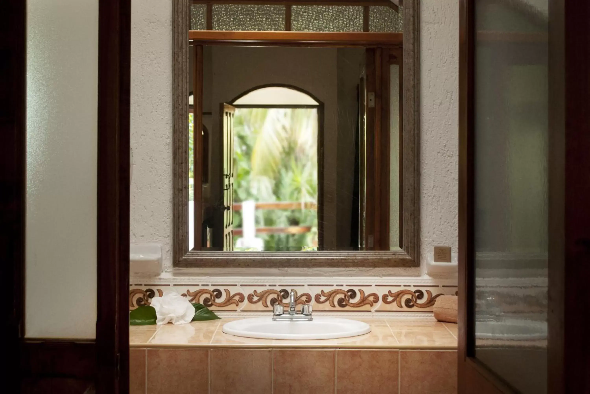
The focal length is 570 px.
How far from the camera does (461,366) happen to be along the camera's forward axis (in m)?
1.23

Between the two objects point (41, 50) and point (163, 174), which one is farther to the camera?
point (163, 174)

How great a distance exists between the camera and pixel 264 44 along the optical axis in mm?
2049

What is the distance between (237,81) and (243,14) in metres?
0.25

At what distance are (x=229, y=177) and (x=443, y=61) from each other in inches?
35.0

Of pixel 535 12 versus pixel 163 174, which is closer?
pixel 535 12

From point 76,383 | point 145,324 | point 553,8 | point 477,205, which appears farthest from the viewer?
point 145,324

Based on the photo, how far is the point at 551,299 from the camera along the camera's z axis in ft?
2.61

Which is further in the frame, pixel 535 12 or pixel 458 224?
pixel 458 224

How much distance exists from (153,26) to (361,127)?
842 millimetres

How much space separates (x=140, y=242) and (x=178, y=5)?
2.85 feet

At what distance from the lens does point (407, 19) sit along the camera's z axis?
2068mm

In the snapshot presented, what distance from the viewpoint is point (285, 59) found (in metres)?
2.04

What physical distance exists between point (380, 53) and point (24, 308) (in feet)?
4.98

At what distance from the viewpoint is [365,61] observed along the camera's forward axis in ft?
6.75

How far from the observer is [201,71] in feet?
6.71

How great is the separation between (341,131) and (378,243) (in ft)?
1.40

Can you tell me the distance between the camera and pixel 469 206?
1.18m

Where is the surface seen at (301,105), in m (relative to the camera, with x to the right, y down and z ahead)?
(0.02, -0.33, 2.03)

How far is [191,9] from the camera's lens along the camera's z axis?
6.77ft

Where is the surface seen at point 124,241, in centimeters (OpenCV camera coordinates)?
(-30, 8, 100)

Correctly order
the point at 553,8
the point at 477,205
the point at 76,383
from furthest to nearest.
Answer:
the point at 477,205, the point at 76,383, the point at 553,8

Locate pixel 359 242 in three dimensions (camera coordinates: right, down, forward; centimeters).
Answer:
(23, 16, 205)
